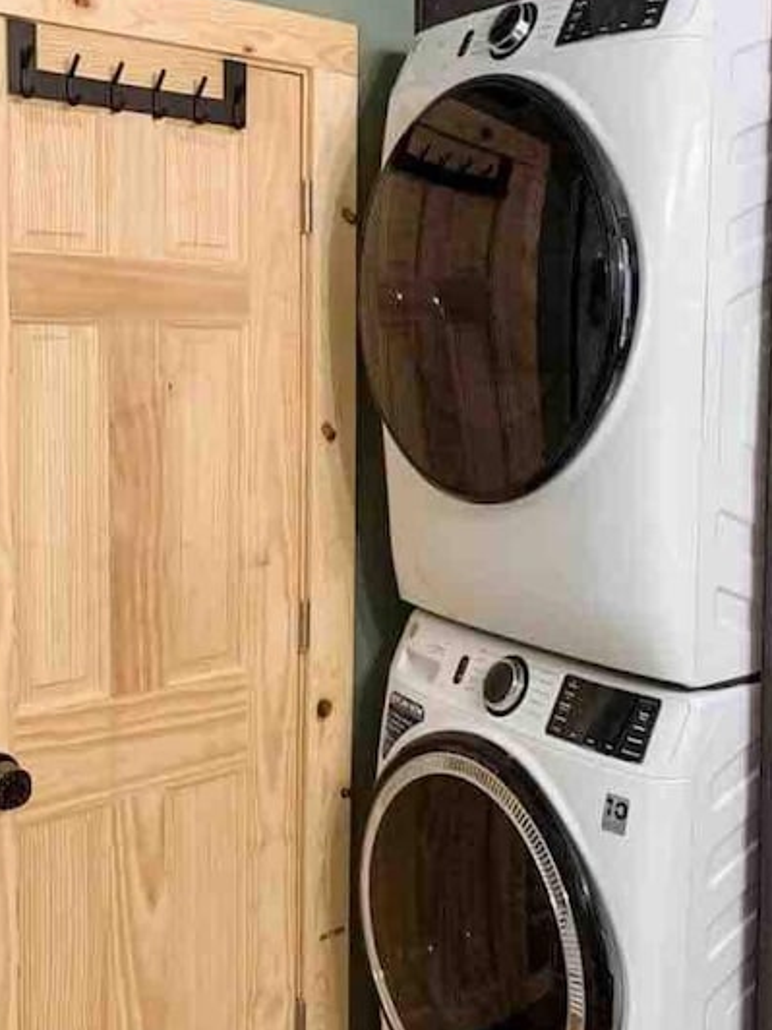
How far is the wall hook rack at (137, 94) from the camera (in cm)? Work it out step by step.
Endpoints: (7, 56), (247, 97)
Physical size ≈ 35.9 cm
Apparent size = √((247 − 7)² + (97 − 56)²) = 243 px
Focal length ≈ 1310 px
Distance = focal length × physical size ÷ apparent size = 1310 × 35.9 ÷ 243 = 193.5 cm
